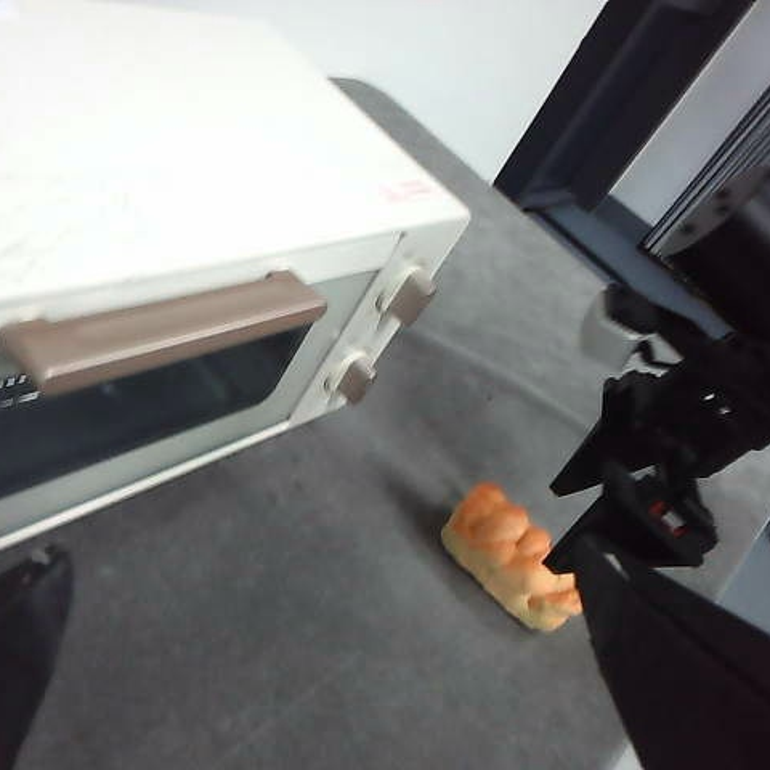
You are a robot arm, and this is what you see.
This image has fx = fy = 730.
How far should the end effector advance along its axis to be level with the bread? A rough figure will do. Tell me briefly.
31 cm in the pointing direction.
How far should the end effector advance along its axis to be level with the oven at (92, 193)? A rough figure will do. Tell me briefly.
19 cm in the pointing direction.
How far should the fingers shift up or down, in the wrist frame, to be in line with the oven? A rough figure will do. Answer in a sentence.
It's 4 cm up.
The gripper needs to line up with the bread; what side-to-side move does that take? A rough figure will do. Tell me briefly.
Maybe 12 cm right.
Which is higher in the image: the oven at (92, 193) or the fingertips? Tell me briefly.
In the image, the oven at (92, 193) appears higher than the fingertips.
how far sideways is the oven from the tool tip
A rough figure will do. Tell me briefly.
9 cm left, roughly.
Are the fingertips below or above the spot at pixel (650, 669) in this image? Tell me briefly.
The fingertips appear above the spot at pixel (650, 669) in the image.
